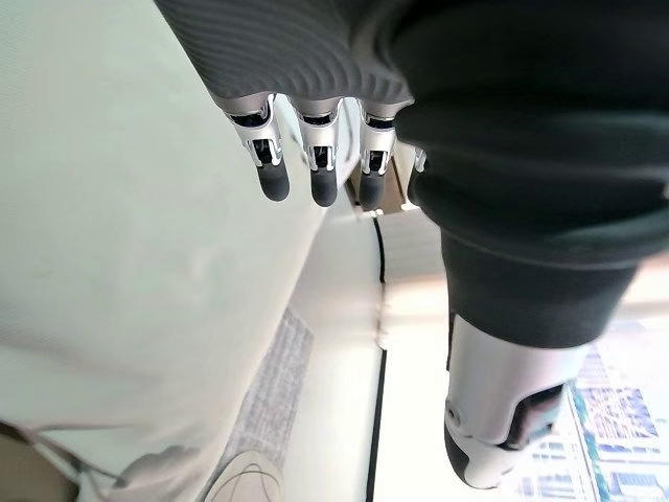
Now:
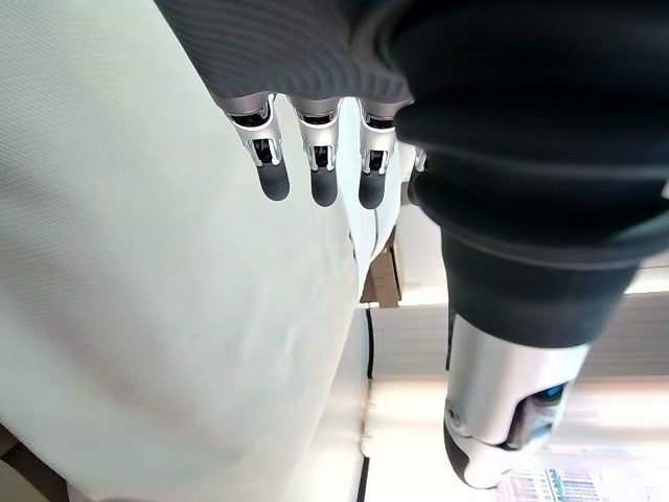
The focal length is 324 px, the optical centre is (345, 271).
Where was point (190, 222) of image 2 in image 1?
[18, 156]
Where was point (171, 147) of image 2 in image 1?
out of view
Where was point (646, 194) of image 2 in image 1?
on the gripper
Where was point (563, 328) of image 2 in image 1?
on the gripper
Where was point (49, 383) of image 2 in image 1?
out of view
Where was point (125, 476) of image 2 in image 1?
[62, 406]
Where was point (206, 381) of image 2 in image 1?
[104, 320]
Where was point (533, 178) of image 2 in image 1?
on the gripper
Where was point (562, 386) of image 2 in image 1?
on the gripper
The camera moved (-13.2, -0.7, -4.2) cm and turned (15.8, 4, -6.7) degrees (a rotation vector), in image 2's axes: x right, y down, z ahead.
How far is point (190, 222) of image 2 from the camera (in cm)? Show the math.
Match in image 1: (18, 156)
Lens distortion: small
With the camera's turn undone = (18, 156) rotated by (-15.8, -4, 6.7) degrees = (7, 207)
Parallax in x = 7 - 190 = -183 px
Pixels from centre = 7 - 345 = -338 px
Depth = (focal length · move right - pixels from centre · move ahead) / parallax = (324 · (-13.2) - (-338) · (-4.2)) / (-183) = (-4276.8 - 1419.6) / (-183) = -5696.4 / (-183) = 31.1 cm
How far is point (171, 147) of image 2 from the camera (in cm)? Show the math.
Match in image 1: out of view, so can't triangulate
Estimated depth ≈ 28.4 cm
